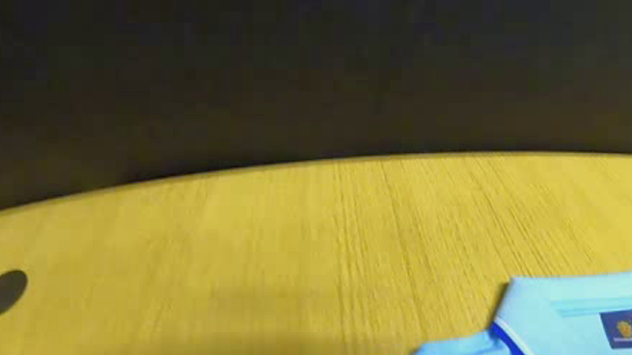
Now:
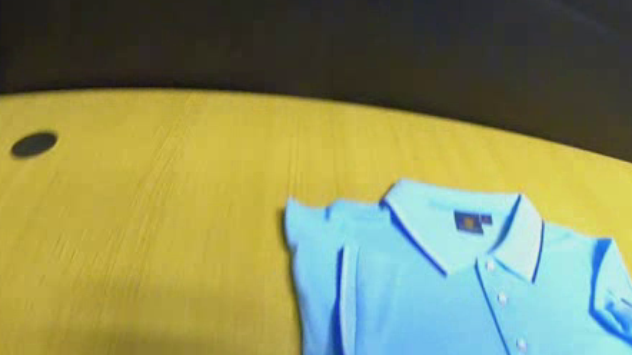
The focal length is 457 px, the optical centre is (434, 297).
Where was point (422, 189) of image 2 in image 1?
[547, 289]
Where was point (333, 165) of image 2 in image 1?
[404, 259]
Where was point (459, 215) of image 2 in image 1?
[609, 320]
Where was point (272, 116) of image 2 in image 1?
[303, 195]
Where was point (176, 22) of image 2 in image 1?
[122, 94]
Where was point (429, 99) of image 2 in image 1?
[518, 130]
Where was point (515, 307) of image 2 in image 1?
out of view
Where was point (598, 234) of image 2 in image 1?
out of view
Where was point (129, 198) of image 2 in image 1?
out of view
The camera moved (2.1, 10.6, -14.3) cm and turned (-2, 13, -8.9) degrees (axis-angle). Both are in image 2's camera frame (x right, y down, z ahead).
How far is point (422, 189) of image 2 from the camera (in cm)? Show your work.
Same point in image 1: (547, 289)
Lens distortion: too large to triangulate
Depth by eye ≈ 43.5 cm
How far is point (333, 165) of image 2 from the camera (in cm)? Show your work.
Same point in image 1: (404, 259)
Lens distortion: too large to triangulate
Depth by eye ≈ 43.0 cm
